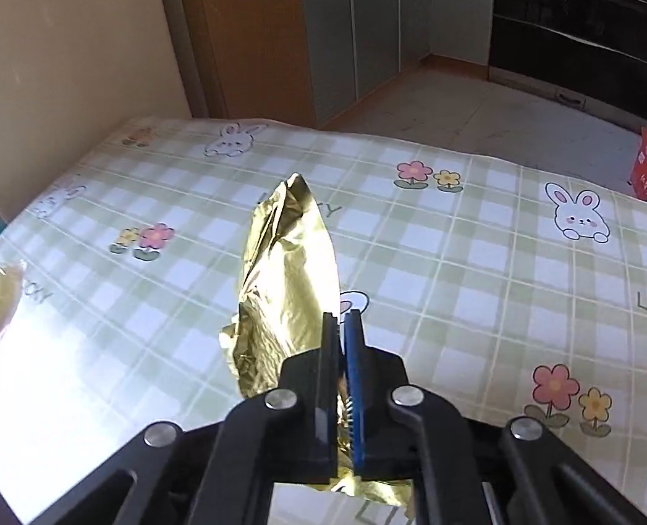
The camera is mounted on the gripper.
<question>Check whether the distance from the camera to the point at column 500, row 11 is below 0.6 m.</question>
<answer>Nope</answer>
<question>Judging from the image, how far is the point at column 243, row 441 from the point at column 185, row 392? Reply in plain English.</question>
<answer>Straight-line distance, the point at column 243, row 441 to the point at column 185, row 392: 0.237 m.</answer>
<question>Tell me which of the point at column 560, row 407 and the point at column 319, row 102 sits nearer to the lens. Answer in a sentence.</question>
<answer>From the camera's viewpoint, the closer of the point at column 560, row 407 and the point at column 319, row 102 is the point at column 560, row 407.</answer>
<question>Guess how far the point at column 607, row 380 is from the lens. Answer in a sentence.</question>
<answer>From the viewpoint of this photo, the point at column 607, row 380 is 0.232 m away.</answer>
<question>If you measured from the camera, would the point at column 521, row 264 or the point at column 185, row 392 be closer? Answer in a sentence.</question>
<answer>For the point at column 521, row 264 versus the point at column 185, row 392, closer to the camera is the point at column 185, row 392.</answer>
